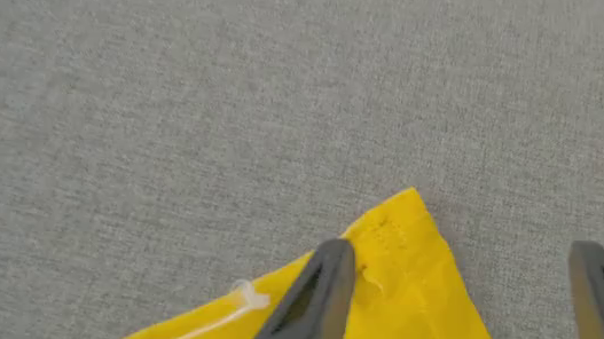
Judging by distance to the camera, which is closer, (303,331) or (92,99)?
(303,331)

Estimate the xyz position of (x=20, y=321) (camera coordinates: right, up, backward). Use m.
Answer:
(-0.076, -0.043, -0.182)

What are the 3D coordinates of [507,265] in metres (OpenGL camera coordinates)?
(0.067, -0.032, -0.180)

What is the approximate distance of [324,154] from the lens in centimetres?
20.1

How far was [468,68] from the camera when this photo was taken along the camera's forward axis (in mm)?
217

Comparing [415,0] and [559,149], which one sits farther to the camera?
[415,0]

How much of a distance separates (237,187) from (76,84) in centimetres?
6.7

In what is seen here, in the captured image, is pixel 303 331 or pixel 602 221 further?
pixel 602 221

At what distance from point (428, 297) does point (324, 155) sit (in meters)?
0.061

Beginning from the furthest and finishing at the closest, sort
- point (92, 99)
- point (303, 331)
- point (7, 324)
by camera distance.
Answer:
point (92, 99), point (7, 324), point (303, 331)

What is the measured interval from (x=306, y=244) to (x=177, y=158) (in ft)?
0.169

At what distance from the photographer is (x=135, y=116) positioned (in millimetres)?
210

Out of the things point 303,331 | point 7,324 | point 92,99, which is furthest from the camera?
point 92,99

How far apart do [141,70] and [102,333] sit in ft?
0.297

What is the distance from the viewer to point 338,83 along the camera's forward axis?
0.704 feet

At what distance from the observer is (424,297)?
173 millimetres

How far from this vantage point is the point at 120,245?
0.190m

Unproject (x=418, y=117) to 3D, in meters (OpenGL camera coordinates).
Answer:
(0.042, 0.019, -0.207)

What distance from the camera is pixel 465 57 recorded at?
0.219 meters

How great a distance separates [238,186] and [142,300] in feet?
0.144

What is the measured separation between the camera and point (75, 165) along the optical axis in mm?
202

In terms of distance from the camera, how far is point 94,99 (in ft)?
0.703
